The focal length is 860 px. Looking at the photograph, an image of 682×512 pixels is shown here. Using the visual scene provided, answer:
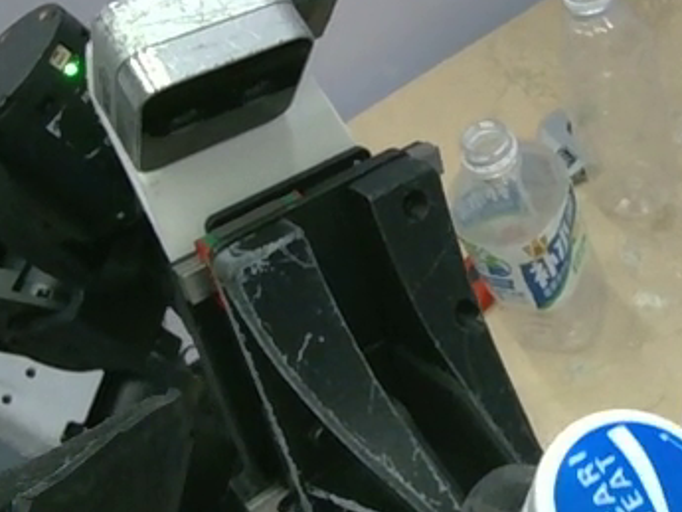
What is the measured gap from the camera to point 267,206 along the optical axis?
223mm

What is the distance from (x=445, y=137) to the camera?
0.73 metres

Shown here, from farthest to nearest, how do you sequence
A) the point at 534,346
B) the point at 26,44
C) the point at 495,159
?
the point at 534,346 > the point at 495,159 > the point at 26,44

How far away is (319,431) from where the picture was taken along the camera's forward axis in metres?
0.23

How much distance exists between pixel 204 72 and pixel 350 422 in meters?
0.09

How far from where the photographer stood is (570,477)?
4.98 inches

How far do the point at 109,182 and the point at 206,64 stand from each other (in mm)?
109

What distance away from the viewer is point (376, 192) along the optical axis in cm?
21.8

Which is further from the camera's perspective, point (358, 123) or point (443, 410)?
point (358, 123)

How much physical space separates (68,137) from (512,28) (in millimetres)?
591

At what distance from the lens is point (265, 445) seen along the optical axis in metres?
0.24

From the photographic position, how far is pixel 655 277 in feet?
1.90

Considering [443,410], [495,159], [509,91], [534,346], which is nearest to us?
[443,410]

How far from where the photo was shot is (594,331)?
568mm

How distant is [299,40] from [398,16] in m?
0.62

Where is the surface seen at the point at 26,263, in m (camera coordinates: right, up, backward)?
(-0.115, -0.002, -0.336)

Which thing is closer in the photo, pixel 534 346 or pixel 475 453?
pixel 475 453

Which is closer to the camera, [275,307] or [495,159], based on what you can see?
[275,307]

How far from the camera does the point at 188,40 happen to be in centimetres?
18.2

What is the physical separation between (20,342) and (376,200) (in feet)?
0.62

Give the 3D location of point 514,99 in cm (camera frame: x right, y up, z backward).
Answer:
(15.2, 13.5, -72.6)

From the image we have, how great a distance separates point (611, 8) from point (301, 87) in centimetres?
31.1

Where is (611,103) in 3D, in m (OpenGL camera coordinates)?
(0.174, 0.097, -0.529)
